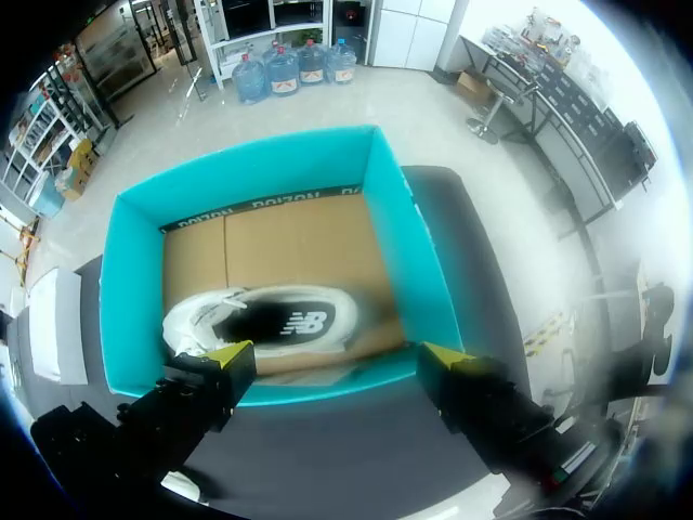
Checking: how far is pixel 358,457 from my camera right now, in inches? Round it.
10 inches, roughly.

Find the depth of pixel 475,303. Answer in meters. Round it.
Close to 0.35 meters.

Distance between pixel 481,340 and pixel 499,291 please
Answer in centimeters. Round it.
The distance is about 10 centimeters.

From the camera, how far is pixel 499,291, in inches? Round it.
The depth is 14 inches.

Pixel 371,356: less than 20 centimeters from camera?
No.

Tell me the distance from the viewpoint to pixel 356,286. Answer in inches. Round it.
It's about 13 inches away.

